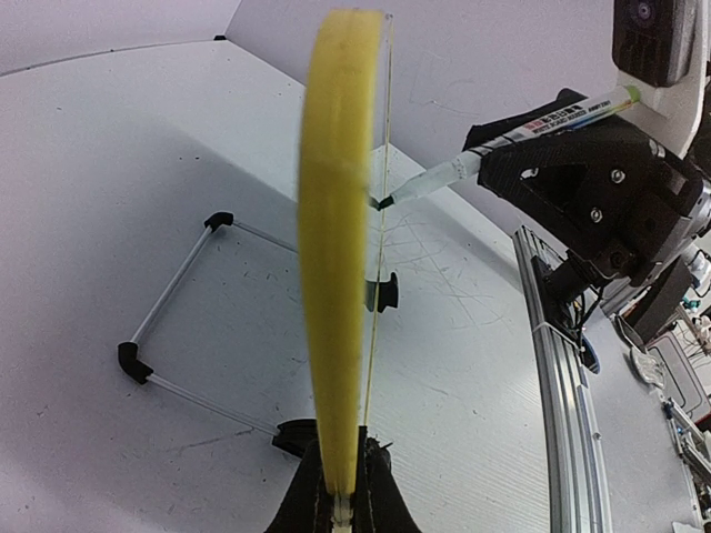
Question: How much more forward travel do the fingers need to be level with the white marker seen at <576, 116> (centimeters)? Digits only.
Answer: 8.2

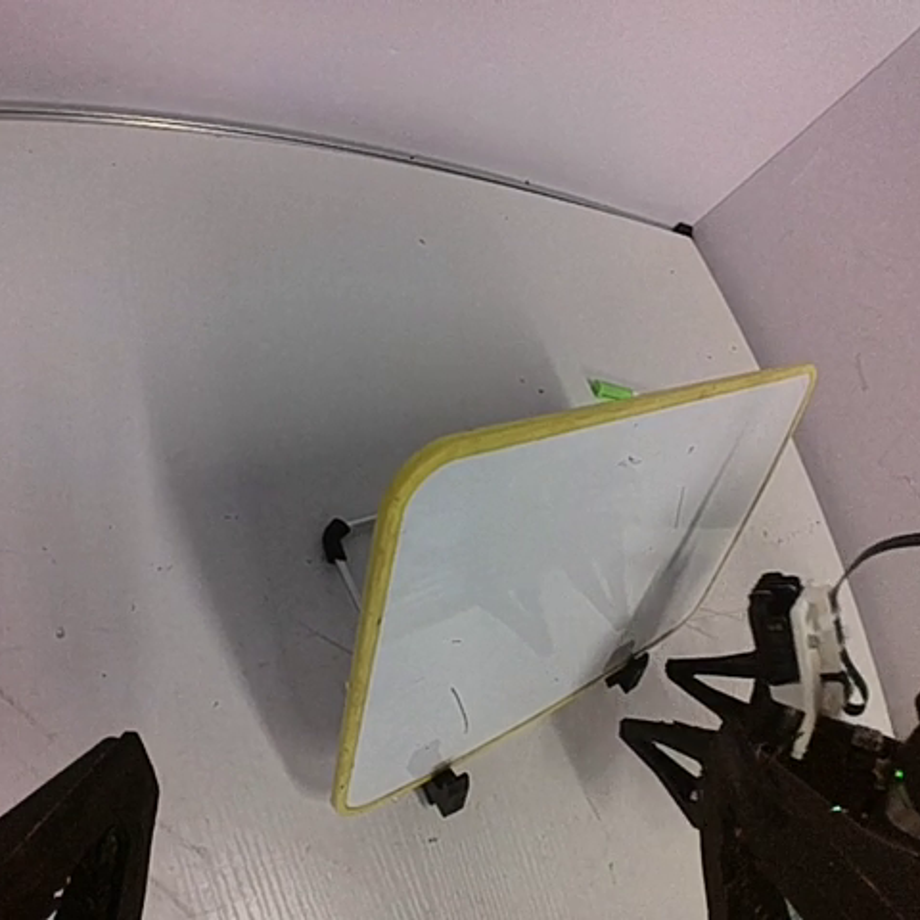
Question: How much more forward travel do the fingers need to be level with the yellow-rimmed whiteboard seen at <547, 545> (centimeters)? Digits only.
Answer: 13.8

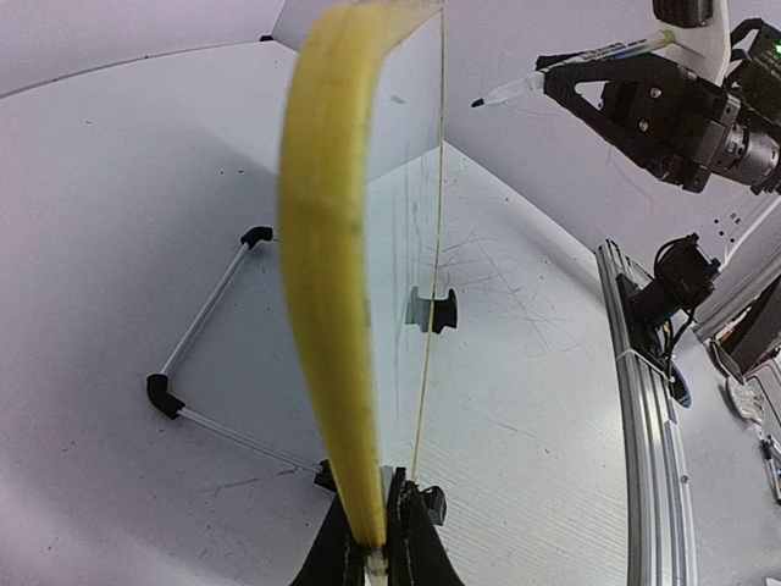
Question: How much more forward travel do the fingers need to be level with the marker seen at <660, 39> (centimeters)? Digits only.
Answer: 15.7

